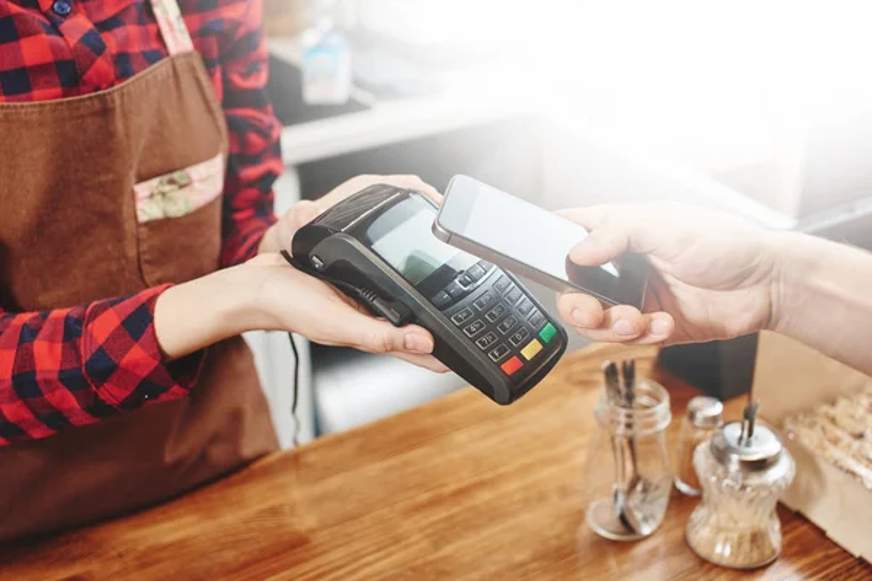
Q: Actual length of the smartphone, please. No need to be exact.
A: That's around 14 centimetres.
